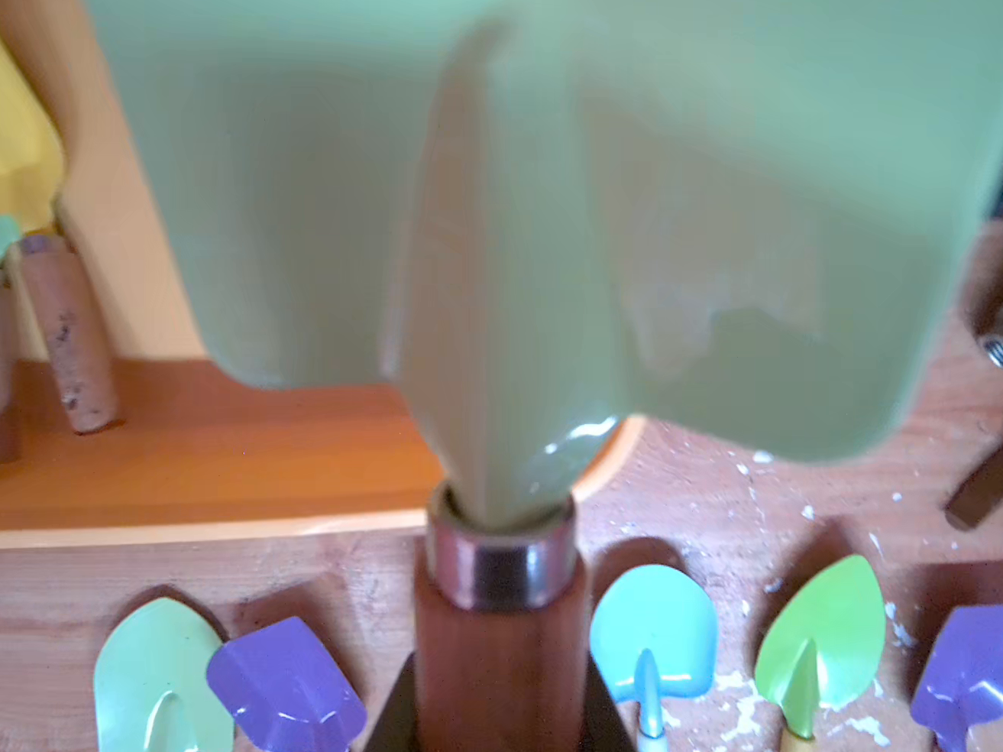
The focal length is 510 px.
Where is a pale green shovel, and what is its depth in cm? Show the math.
Pixel: (163, 719)
Edges: (98, 733), (232, 721)
Size in the image = sqrt((232 - 98)^2 + (733 - 721)^2) = 135 px
Physical size: about 7.5 cm
Distance = focal length * physical size / size in the image = 510 * 7.5 / 135 = 28.3 cm
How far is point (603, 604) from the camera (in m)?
0.29
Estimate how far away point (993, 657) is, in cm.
28.6
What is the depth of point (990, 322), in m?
0.27
